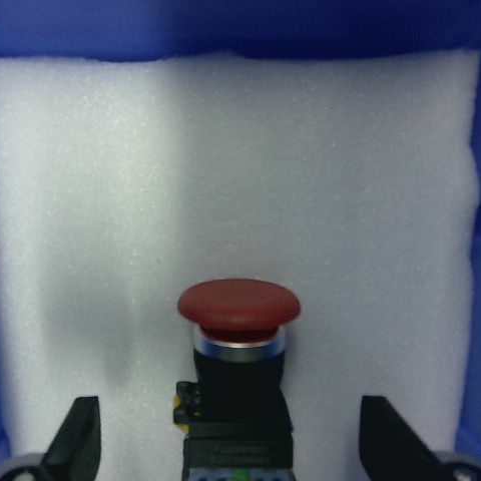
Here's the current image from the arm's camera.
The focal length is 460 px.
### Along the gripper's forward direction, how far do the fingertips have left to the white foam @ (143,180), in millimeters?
12 mm

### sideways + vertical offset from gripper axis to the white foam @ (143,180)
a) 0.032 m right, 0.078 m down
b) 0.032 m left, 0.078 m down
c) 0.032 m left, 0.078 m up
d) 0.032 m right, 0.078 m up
c

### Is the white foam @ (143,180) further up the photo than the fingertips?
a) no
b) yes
b

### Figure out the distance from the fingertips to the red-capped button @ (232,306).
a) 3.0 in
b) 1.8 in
b

